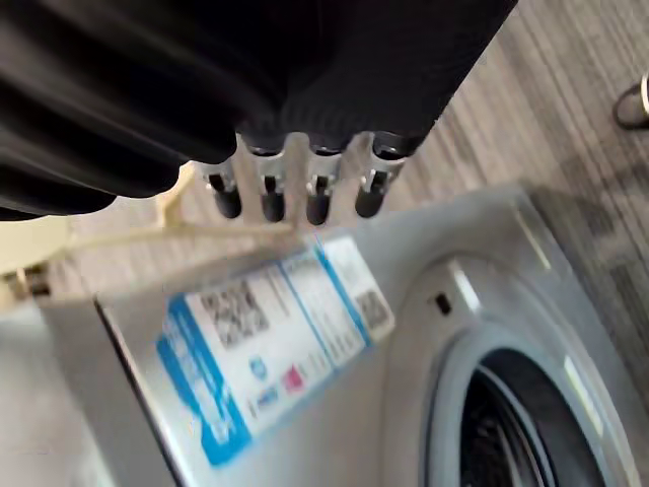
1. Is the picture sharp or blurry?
Somewhat blurry
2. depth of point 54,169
Approximately 0.055 m.
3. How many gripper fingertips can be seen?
Four
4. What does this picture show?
A black gripper with metal, dark-tipped fingers hangs over a silver front-loading machine, like a washing machine, with a blue and white label on it.
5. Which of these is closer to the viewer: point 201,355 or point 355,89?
Point 355,89 is closer.
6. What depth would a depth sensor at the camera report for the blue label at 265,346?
Roughly 0.127 m.
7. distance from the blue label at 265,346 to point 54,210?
Looks like 0.084 m.
